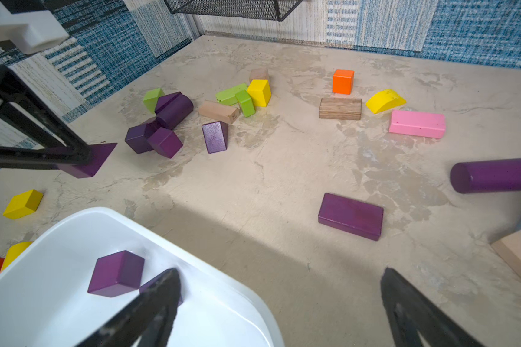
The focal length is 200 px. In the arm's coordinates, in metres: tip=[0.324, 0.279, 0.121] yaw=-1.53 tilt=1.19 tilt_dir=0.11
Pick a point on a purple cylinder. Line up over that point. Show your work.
Purple cylinder: at (505, 174)
Spot straight below the gripper: (301, 319)
Offset right in the picture ≈ 0.200 m
Offset up in the picture ≈ 0.099 m
Picture right, in the arm's axes = (cos(yaw), sin(yaw)) = (cos(-1.53), sin(-1.53)) = (0.041, -0.999)
Picture up, in the arm's axes = (-sin(yaw), cos(yaw)) = (0.999, 0.041)
Move = offset right * picture right + offset up * picture up = 0.200 * (0.041, -0.999) + 0.099 * (0.999, 0.041) = (0.107, -0.196) m
New position = tip + move = (0.324, 0.279) + (0.107, -0.196) = (0.431, 0.083) m
Distance to move = sqrt(0.107^2 + (-0.196)^2) = 0.223 m
Lined up to begin with (within 0.02 m)? 0.223 >= 0.02, so no
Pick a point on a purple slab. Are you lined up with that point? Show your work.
Purple slab: at (352, 216)
Spot straight below the gripper: (301, 319)
Offset right in the picture ≈ 0.056 m
Offset up in the picture ≈ 0.076 m
Picture right, in the arm's axes = (cos(yaw), sin(yaw)) = (cos(-1.53), sin(-1.53)) = (0.041, -0.999)
Picture up, in the arm's axes = (-sin(yaw), cos(yaw)) = (0.999, 0.041)
Move = offset right * picture right + offset up * picture up = 0.056 * (0.041, -0.999) + 0.076 * (0.999, 0.041) = (0.078, -0.053) m
New position = tip + move = (0.324, 0.279) + (0.078, -0.053) = (0.402, 0.226) m
Distance to move = sqrt(0.078^2 + (-0.053)^2) = 0.094 m
Lined up (within 0.02 m)? 0.094 >= 0.02, so no
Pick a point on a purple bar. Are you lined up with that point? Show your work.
Purple bar: at (215, 130)
Spot straight below the gripper: (301, 319)
Offset right in the picture ≈ -0.112 m
Offset up in the picture ≈ 0.212 m
Picture right, in the arm's axes = (cos(yaw), sin(yaw)) = (cos(-1.53), sin(-1.53)) = (0.041, -0.999)
Picture up, in the arm's axes = (-sin(yaw), cos(yaw)) = (0.999, 0.041)
Move = offset right * picture right + offset up * picture up = -0.112 * (0.041, -0.999) + 0.212 * (0.999, 0.041) = (0.207, 0.121) m
New position = tip + move = (0.324, 0.279) + (0.207, 0.121) = (0.531, 0.400) m
Distance to move = sqrt(0.207^2 + 0.121^2) = 0.240 m
Lined up (within 0.02 m)? 0.240 >= 0.02, so no
